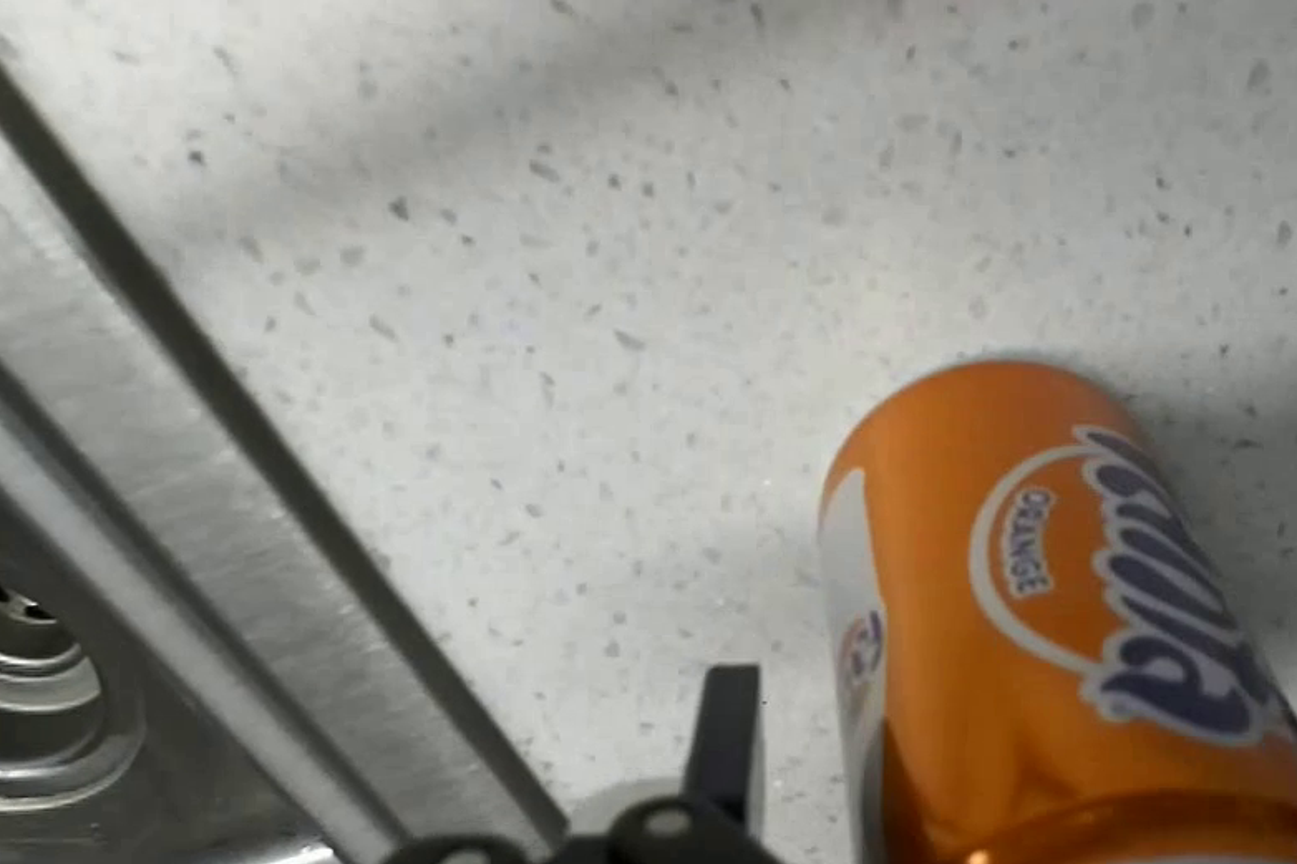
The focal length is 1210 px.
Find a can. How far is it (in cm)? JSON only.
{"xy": [1102, 826], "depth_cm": 11.8}
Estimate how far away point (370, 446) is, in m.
0.196
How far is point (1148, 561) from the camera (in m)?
0.148
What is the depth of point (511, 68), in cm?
16.3
